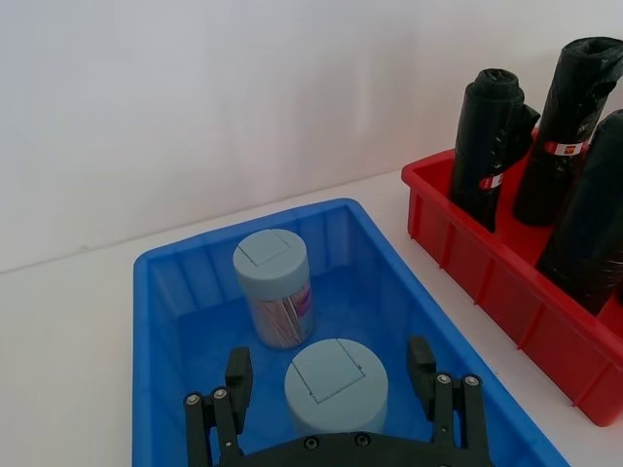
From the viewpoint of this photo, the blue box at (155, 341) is 23 cm away.
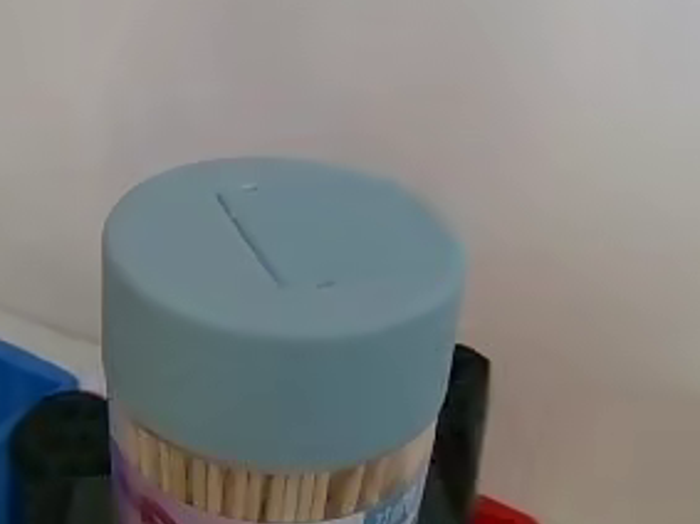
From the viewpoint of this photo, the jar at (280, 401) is 11 cm away.
